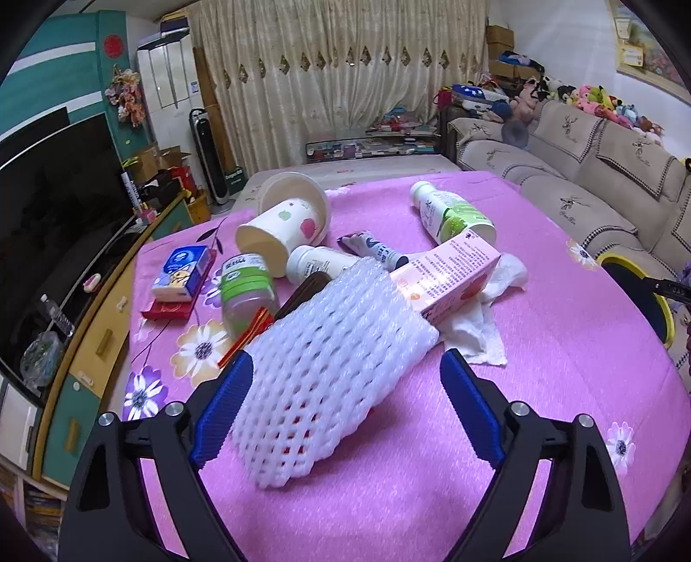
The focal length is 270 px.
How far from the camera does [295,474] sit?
0.399 feet

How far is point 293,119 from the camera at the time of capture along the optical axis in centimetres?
228.4

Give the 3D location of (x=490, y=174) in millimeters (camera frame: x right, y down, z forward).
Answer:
(268, -201, 399)

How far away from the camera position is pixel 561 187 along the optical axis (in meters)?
0.97

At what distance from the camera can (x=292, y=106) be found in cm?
219.6

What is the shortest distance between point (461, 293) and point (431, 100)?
9.263 ft

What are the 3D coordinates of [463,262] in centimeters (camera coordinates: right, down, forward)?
(9.2, -1.7, 18.8)

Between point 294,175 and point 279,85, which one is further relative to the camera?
point 279,85

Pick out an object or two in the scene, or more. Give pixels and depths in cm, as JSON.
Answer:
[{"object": "crumpled tissue", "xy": [480, 333], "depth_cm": 19.4}, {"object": "pink carton", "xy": [449, 277], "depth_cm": 18.2}, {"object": "pink-clothed bench", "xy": [540, 389], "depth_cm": 15.7}]

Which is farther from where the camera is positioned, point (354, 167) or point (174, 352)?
point (354, 167)

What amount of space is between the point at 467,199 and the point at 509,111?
7.090ft

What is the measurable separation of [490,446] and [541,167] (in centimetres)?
186.2

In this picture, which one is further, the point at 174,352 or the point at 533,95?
the point at 533,95

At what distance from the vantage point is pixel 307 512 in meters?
0.12

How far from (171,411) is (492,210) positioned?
41.3cm

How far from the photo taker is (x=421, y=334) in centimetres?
11.9

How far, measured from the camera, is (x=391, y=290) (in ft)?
0.43

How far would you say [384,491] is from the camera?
0.419ft
